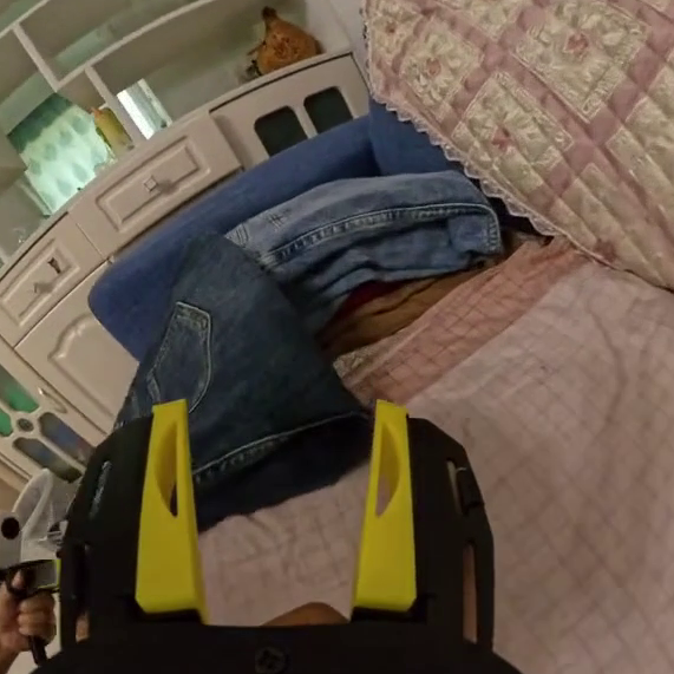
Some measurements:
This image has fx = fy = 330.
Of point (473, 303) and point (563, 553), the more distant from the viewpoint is point (473, 303).
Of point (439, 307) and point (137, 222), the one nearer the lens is point (439, 307).
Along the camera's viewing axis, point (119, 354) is 45.9 inches out.
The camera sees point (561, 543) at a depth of 7.1 inches.
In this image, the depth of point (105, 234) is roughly 40.0 inches.
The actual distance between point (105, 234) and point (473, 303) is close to 48.1 inches.
